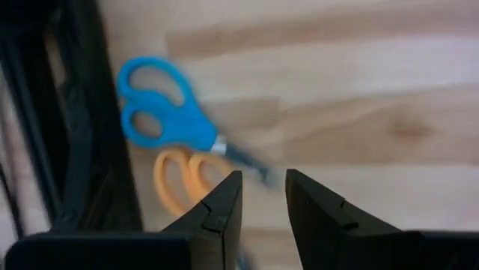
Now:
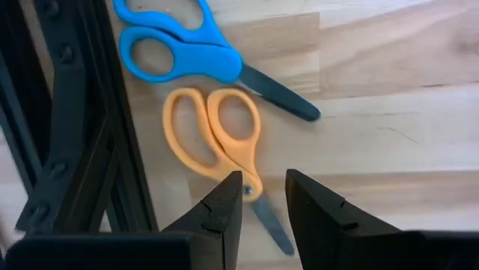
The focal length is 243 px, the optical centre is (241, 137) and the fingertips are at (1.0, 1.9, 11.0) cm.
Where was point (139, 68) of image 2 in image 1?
[136, 133]
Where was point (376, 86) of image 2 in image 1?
[328, 158]
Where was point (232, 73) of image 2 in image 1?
[208, 142]
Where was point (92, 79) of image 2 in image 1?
[97, 145]
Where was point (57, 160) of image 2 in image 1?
[67, 210]
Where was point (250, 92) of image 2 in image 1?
[223, 158]
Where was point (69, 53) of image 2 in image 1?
[82, 127]
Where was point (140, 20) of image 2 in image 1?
[138, 96]
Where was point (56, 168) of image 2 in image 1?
[66, 217]
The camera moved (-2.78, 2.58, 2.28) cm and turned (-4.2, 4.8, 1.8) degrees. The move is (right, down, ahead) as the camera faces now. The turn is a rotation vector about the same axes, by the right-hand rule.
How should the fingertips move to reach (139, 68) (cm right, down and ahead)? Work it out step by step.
In image 1: (136, 133)
Lens distortion: small
Without the rotation = (136, 133) rotated by (4.2, -4.8, -1.8) degrees = (110, 118)
Disparity in y = 118 - 68 = 50 px
Pixels from centre = 118 - 137 = -19 px
Depth = (focal length * move down - pixels from centre * move ahead) / disparity = (243 * 2.58 - (-19) * 2.28) / 50 = (626.94 - (-43.32)) / 50 = 670.26 / 50 = 13.4 cm
Right of the camera = (x - centre x) * depth / focal length = (139 - 241) * 13.4 / 243 = -5.6 cm
Down from the camera = (y - centre y) * depth / focal length = (68 - 137) * 13.4 / 243 = -3.8 cm
Offset = (right, down, depth) - fingertips = (-5.6, -3.8, 13.4) - (1.0, 1.9, 11.0) = (-6.6, -5.7, 2.4) cm
If I closed now, would that point be between the fingertips? no
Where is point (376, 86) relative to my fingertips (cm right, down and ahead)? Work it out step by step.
In image 1: (328, 158)
Lens distortion: small
Without the rotation = (328, 158) rotated by (4.2, -4.8, -1.8) degrees = (306, 137)
Disparity in x = 306 - 376 = -70 px
Pixels from centre = 306 - 241 = 65 px
Depth = (focal length * move right - pixels from centre * move ahead) / disparity = (243 * (-2.78) - 65 * 2.28) / (-70) = (-675.54 - 148.2) / (-70) = -823.74 / (-70) = 11.8 cm
Right of the camera = (x - centre x) * depth / focal length = (376 - 241) * 11.8 / 243 = 6.6 cm
Down from the camera = (y - centre y) * depth / focal length = (86 - 137) * 11.8 / 243 = -2.5 cm
Offset = (right, down, depth) - fingertips = (6.6, -2.5, 11.8) - (1.0, 1.9, 11.0) = (5.6, -4.4, 0.8) cm
If I closed now, would that point be between the fingertips? no
